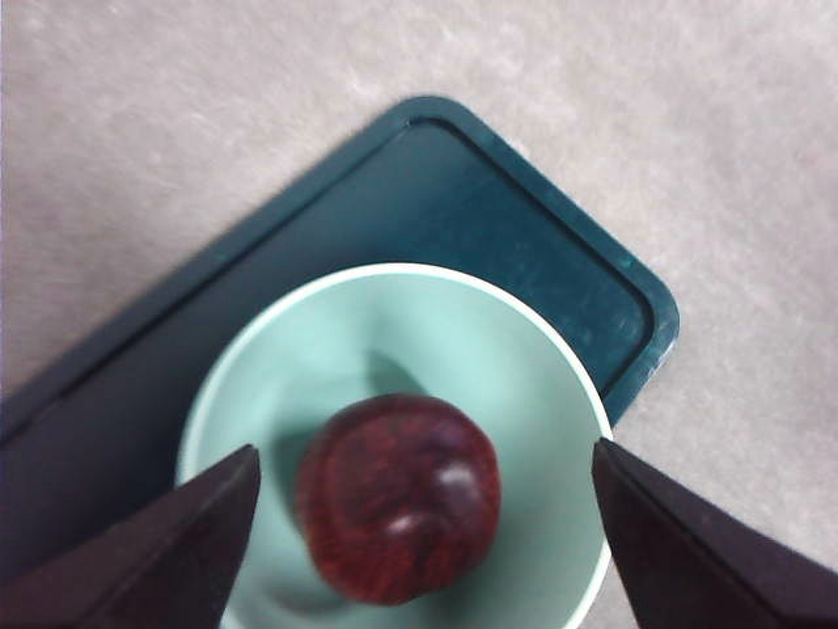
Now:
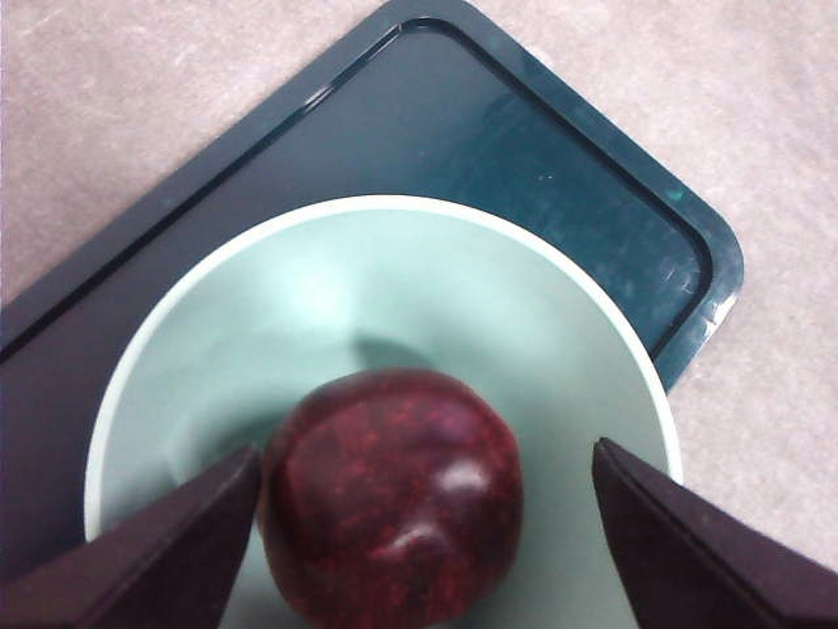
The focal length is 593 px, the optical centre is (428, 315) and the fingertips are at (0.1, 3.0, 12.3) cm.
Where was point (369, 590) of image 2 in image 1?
[387, 555]
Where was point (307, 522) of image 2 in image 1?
[342, 503]
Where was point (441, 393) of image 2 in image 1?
[440, 412]
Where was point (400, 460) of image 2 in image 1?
[411, 459]
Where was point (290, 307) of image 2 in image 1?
[319, 348]
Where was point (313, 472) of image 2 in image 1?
[348, 467]
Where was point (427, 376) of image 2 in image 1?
[428, 400]
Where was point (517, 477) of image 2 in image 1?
[497, 476]
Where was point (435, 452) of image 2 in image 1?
[437, 455]
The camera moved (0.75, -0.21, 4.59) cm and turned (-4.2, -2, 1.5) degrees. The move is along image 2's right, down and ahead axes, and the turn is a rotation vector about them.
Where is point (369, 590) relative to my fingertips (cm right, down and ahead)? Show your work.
In image 1: (387, 555)
Lens distortion: small
With the camera's turn undone = (387, 555) rotated by (4.2, 2, -1.5) degrees = (414, 506)
Disparity in y = 506 - 590 = -84 px
Pixels from centre = 506 - 315 = 191 px
Depth = (focal length * move down - pixels from centre * move ahead) / disparity = (593 * (-0.21) - 191 * 4.59) / (-84) = (-124.53 - 876.69) / (-84) = -1001.22 / (-84) = 11.9 cm
Right of the camera = (x - centre x) * depth / focal length = (369 - 428) * 11.9 / 593 = -1.2 cm
Down from the camera = (y - centre y) * depth / focal length = (590 - 315) * 11.9 / 593 = 5.5 cm
From the fingertips = (right, down, depth) - fingertips = (-1.2, 5.5, 11.9) - (0.1, 3.0, 12.3) = (-1.3, 2.5, -0.4) cm
Between the fingers? no
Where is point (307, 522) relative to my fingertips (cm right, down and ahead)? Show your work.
In image 1: (342, 503)
Lens distortion: small
With the camera's turn undone = (342, 503) rotated by (4.2, 2, -1.5) degrees = (369, 457)
Disparity in y = 457 - 522 = -65 px
Pixels from centre = 457 - 315 = 142 px
Depth = (focal length * move down - pixels from centre * move ahead) / disparity = (593 * (-0.21) - 142 * 4.59) / (-65) = (-124.53 - 651.78) / (-65) = -776.31 / (-65) = 11.9 cm
Right of the camera = (x - centre x) * depth / focal length = (307 - 428) * 11.9 / 593 = -2.4 cm
Down from the camera = (y - centre y) * depth / focal length = (522 - 315) * 11.9 / 593 = 4.2 cm
From the fingertips = (right, down, depth) - fingertips = (-2.4, 4.2, 11.9) - (0.1, 3.0, 12.3) = (-2.5, 1.2, -0.4) cm
Between the fingers? maybe
